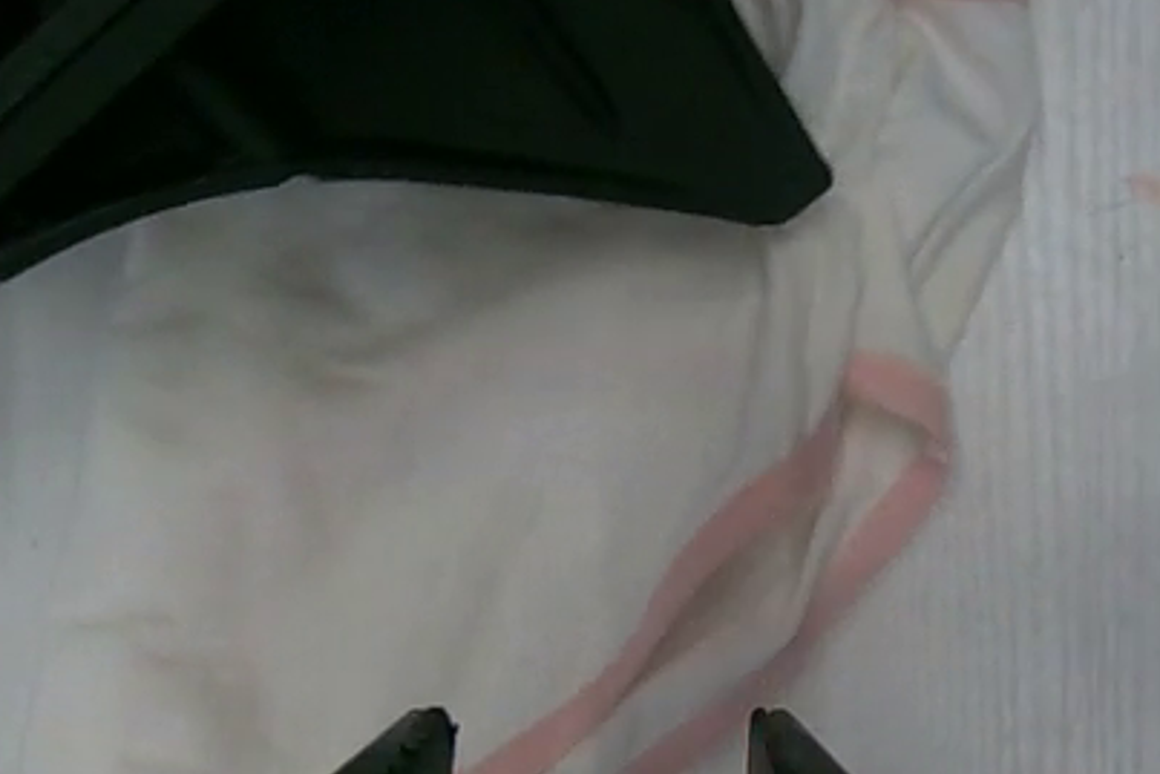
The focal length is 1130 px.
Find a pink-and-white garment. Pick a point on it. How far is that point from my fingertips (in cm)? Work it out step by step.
Where the fingertips would meet: pixel (604, 727), depth ≈ 14.8 cm
Pink-and-white garment: pixel (542, 467), depth ≈ 21.0 cm
Forward = object depth - fingertip depth = 21.0 - 14.8 = 6.2 cm
Right of the fingertips ≈ -1.5 cm
Down from the fingertips ≈ -3.8 cm
Distance = √(forward² + right² + down²) = √(6.2² + (-1.5)² + (-3.8)²) = 7.4 cm
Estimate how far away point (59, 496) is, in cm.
22.8
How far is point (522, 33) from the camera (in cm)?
15.1
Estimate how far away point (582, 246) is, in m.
0.206
